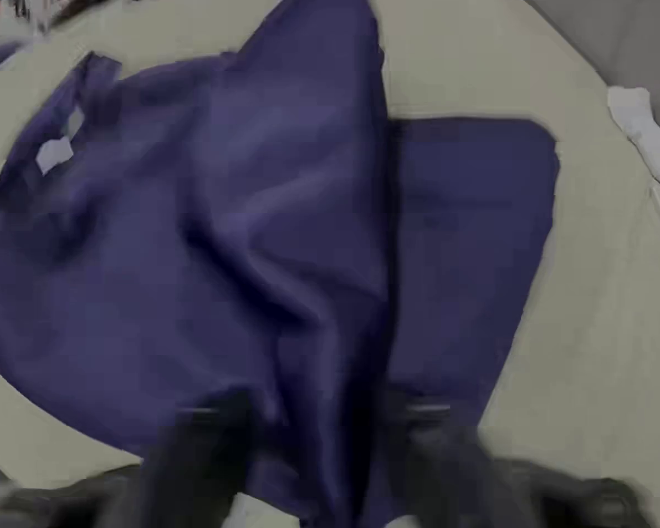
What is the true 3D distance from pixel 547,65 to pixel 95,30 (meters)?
around 0.970 m
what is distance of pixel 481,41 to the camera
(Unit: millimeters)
around 306 mm
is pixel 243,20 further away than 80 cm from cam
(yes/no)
no
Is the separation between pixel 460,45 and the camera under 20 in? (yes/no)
yes
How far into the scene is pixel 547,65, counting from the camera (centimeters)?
around 28.6 cm
